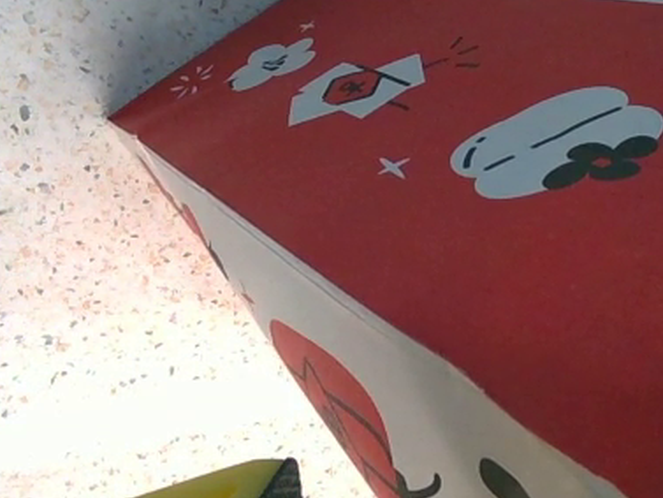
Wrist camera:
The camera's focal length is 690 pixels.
the depth at the surface at (595, 208)? (Unit: cm)
=> 10 cm.
From the camera's point of view, is the surface at (37, 252) or the surface at (633, 407) farther away?
=> The surface at (37, 252).
What's the camera's distance to the surface at (572, 36)? (Unit: cm)
=> 15 cm.
Pick the farther one: the surface at (46, 477) or the surface at (602, 307).
=> The surface at (46, 477).
How much is the distance from the surface at (53, 101) to the surface at (572, 36)? (Unit: cm)
=> 20 cm.
Between the surface at (602, 307) and the surface at (595, 208), what's the distance? (Unit: cm)
=> 2 cm.
what is distance between the surface at (37, 252) and the surface at (633, 407)
(Unit: cm)
=> 26 cm.
